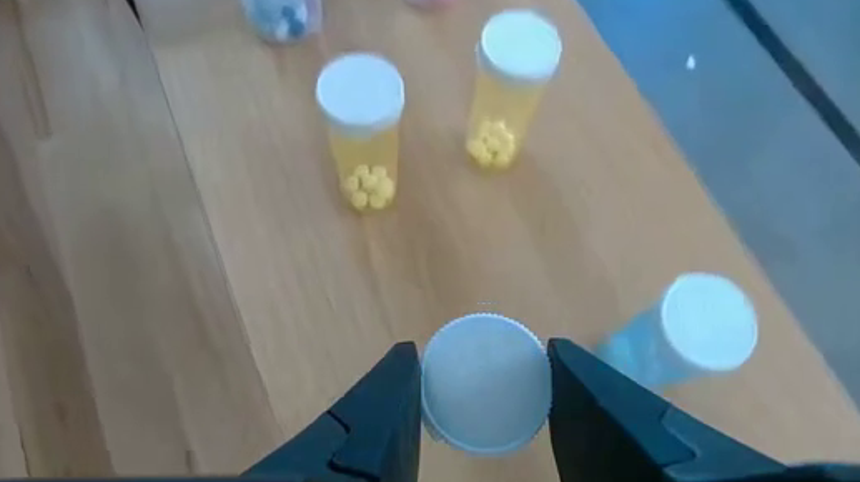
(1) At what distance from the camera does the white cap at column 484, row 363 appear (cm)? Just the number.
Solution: 10.0
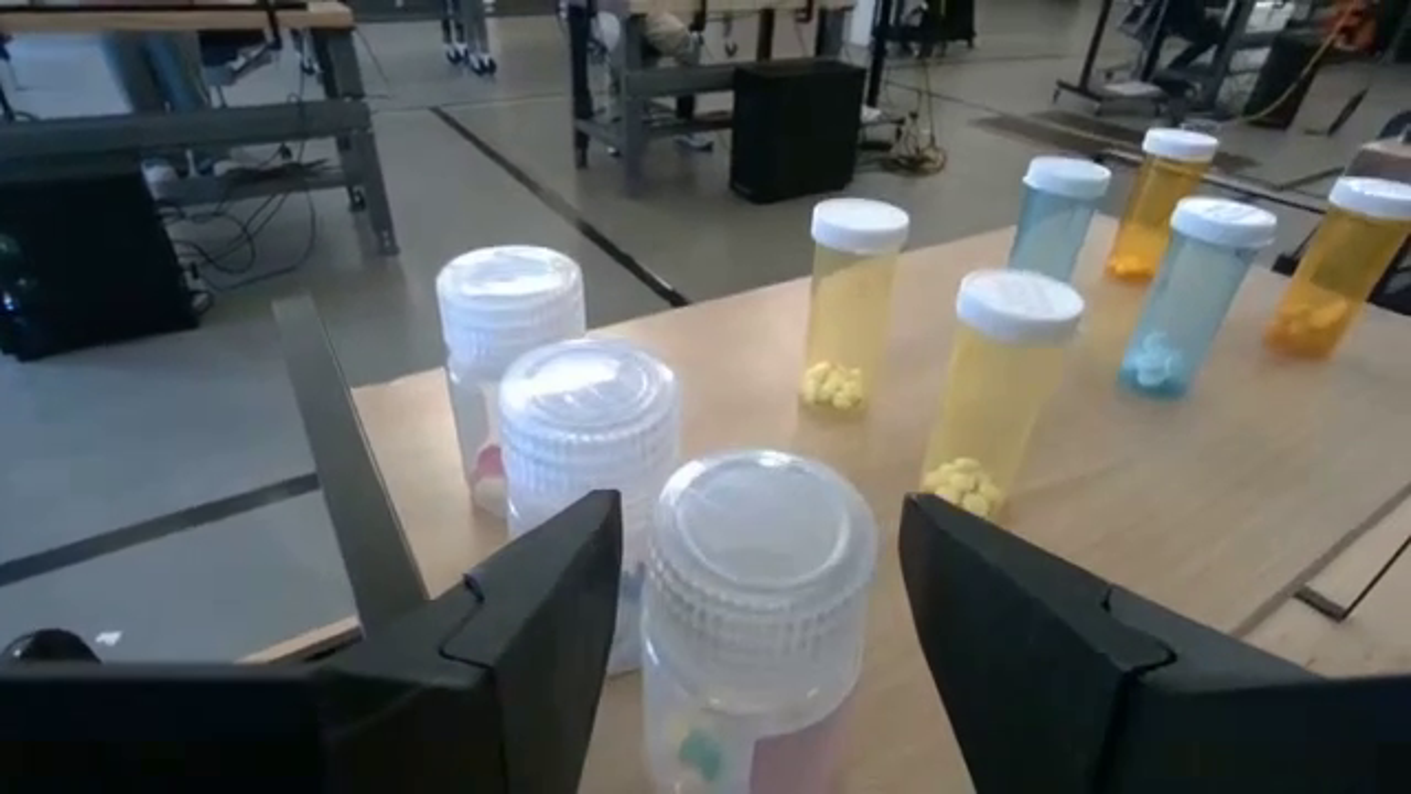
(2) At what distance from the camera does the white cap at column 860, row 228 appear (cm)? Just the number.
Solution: 19.1
